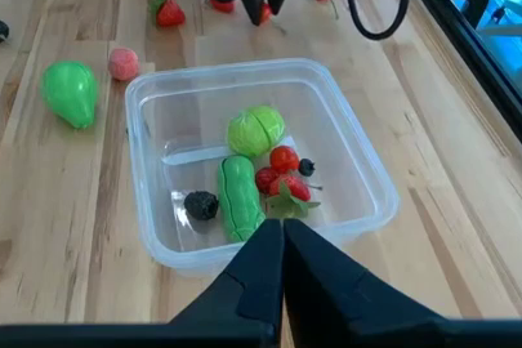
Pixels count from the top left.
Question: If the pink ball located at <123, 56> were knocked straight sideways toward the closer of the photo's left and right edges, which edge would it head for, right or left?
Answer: Left.

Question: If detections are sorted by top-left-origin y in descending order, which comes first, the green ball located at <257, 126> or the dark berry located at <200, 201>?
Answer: The dark berry.

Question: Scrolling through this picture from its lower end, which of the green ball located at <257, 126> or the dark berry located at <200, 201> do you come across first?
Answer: The dark berry.

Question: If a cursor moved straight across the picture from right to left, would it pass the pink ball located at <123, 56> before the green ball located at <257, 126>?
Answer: No.

